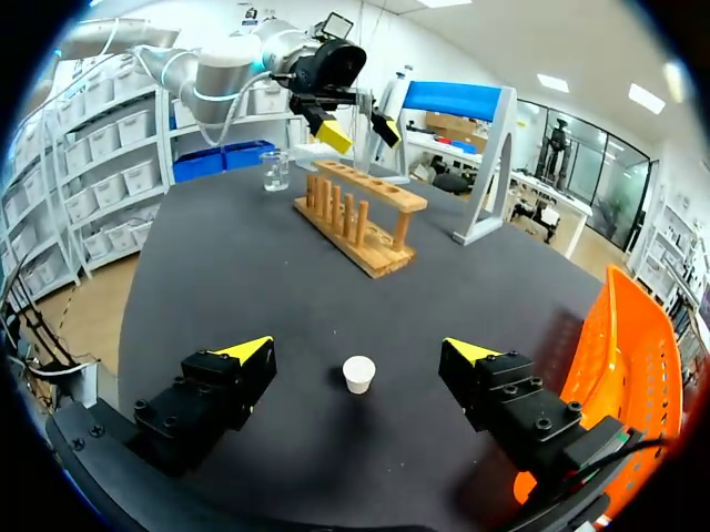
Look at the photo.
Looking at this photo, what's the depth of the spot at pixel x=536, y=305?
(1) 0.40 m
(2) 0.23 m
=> (2) 0.23 m
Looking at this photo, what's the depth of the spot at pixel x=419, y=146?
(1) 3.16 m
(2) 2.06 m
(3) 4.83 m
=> (2) 2.06 m
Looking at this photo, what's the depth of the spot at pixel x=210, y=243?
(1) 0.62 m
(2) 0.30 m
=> (2) 0.30 m
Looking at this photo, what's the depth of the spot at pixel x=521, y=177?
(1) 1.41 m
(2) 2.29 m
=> (1) 1.41 m
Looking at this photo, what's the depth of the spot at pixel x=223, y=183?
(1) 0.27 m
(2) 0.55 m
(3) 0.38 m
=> (2) 0.55 m
